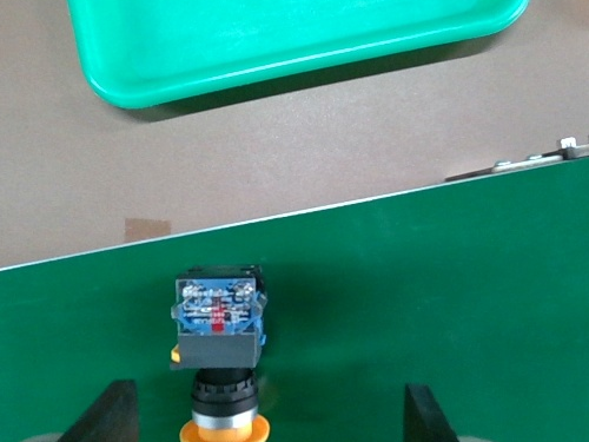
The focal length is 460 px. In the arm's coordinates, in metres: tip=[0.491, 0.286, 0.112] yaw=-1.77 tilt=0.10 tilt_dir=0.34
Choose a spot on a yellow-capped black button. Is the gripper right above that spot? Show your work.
Yellow-capped black button: at (219, 356)
Going straight down, the gripper lands at: (286, 354)
Offset right in the image: about -0.022 m
Offset up in the image: about 0.012 m
Image right, in the arm's axes = (cos(yaw), sin(yaw)) = (cos(-1.77), sin(-1.77)) = (-0.198, -0.980)
Image up, in the arm's axes = (-sin(yaw), cos(yaw)) = (0.980, -0.198)
Move = offset right * image right + offset up * image up = -0.022 * (-0.198, -0.980) + 0.012 * (0.980, -0.198) = (0.016, 0.019) m
New position = tip + move = (0.491, 0.286) + (0.016, 0.019) = (0.507, 0.305) m
Distance to move = sqrt(0.016^2 + 0.019^2) = 0.025 m
Lined up (within 0.02 m)? 0.025 >= 0.02, so no
